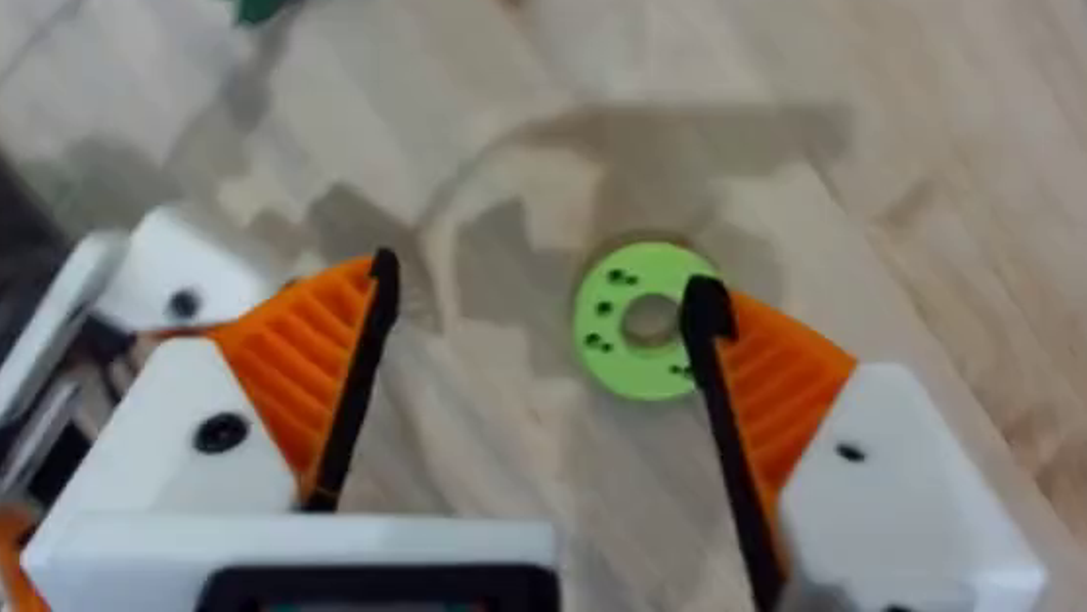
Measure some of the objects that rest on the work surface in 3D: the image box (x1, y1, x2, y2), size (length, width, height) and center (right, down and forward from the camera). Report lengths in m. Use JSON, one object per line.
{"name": "green plastic ring", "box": [573, 240, 717, 401], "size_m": [0.088, 0.069, 0.020], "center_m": [0.052, 0.006, 0.404]}

